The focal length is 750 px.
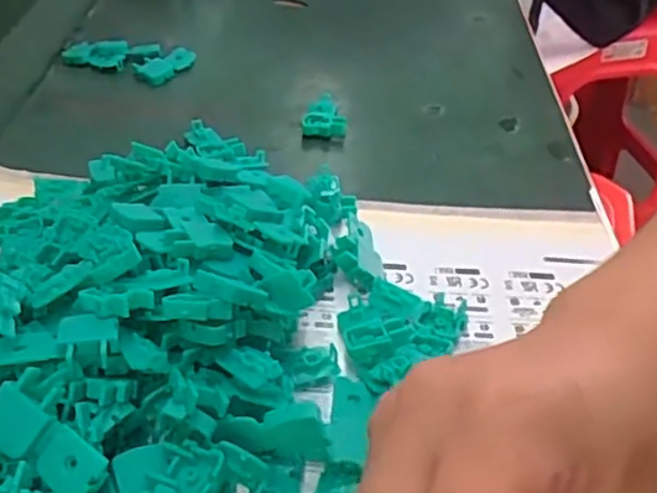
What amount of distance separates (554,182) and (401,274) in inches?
4.74

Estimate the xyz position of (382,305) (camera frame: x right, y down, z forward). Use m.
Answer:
(0.024, 0.026, 0.333)

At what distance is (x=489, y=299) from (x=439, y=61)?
0.25 meters

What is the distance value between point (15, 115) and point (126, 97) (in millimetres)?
69

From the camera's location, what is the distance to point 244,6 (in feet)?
2.03

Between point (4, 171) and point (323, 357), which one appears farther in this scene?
point (4, 171)

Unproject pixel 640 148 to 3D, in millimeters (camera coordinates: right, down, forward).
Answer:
(680, -215, 1668)

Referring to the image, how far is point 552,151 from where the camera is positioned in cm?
44.6

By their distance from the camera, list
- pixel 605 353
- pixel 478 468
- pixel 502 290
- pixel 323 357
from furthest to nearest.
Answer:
pixel 502 290, pixel 323 357, pixel 605 353, pixel 478 468

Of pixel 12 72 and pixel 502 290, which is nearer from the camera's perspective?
pixel 502 290

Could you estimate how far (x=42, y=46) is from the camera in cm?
52.1

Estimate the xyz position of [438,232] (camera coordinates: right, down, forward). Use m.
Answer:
(0.057, -0.007, 0.389)

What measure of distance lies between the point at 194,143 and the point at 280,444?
229 millimetres

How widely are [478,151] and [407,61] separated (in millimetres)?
125

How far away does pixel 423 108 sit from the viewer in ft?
1.59

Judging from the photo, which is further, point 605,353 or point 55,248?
point 55,248

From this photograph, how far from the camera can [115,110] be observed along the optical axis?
18.26 inches

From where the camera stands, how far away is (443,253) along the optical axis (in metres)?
0.37

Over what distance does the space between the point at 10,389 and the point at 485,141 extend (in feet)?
1.03

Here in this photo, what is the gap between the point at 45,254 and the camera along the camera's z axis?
0.31 metres

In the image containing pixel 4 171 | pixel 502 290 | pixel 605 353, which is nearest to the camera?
pixel 605 353

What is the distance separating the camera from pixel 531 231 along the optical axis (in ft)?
1.29

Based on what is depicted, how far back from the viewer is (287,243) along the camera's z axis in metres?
0.32
